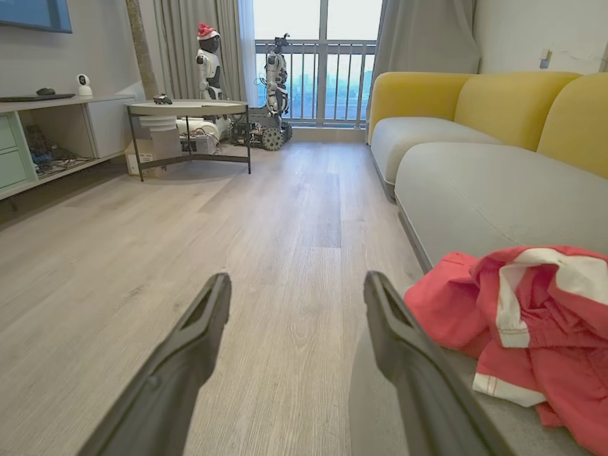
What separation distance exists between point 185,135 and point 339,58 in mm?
1965

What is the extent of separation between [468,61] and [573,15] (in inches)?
50.13

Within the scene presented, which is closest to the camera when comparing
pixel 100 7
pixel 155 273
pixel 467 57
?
pixel 155 273

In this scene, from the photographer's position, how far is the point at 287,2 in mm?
3458

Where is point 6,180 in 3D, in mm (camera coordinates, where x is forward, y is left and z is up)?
(1444, 1326, 213)

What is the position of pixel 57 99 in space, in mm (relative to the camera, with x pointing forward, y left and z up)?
(1893, 1428, 745)

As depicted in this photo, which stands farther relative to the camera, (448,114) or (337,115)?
(337,115)

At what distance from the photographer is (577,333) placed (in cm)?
26.8

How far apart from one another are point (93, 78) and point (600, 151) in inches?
115.64

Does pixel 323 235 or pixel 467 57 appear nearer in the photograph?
pixel 323 235

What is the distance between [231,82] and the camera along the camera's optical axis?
3499 millimetres

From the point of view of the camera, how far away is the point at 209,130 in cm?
303.5

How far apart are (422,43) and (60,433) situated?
3630 mm

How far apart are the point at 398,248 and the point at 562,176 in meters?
0.58

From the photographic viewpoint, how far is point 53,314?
3.152 feet

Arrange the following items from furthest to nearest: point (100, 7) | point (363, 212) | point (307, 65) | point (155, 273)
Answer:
point (307, 65)
point (100, 7)
point (363, 212)
point (155, 273)

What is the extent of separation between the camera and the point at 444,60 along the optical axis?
309.5 centimetres

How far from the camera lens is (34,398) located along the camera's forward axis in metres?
0.70

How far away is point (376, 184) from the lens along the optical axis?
2162 millimetres

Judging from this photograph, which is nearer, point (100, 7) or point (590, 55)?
point (590, 55)

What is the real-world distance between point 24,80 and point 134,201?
0.97m

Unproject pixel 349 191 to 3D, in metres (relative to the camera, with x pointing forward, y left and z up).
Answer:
(2.056, -0.276, 0.220)

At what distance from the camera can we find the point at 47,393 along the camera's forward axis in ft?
2.35
